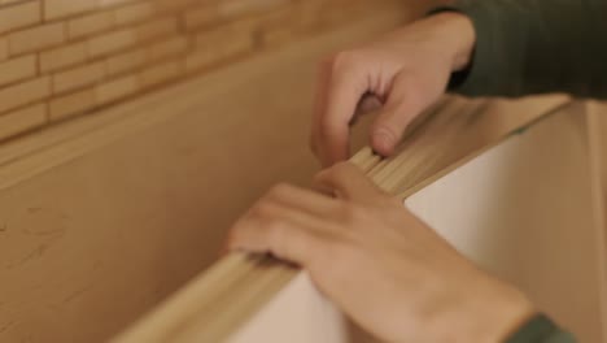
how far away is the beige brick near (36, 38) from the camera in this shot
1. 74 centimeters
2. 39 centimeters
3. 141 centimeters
3
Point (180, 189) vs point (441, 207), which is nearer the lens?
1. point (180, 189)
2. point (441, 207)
2
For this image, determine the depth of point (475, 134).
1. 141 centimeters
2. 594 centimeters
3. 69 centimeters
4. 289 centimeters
1
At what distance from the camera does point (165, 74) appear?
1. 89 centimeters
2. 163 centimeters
2
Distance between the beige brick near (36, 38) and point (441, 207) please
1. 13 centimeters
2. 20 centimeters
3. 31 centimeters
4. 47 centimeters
4
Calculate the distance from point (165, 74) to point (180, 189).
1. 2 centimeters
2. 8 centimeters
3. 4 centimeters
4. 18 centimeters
4
